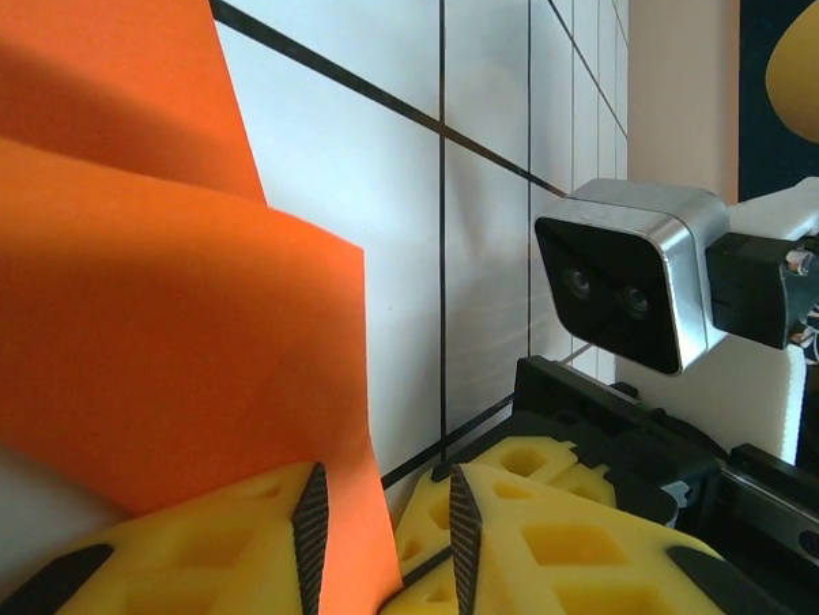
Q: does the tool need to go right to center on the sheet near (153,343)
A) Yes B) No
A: B
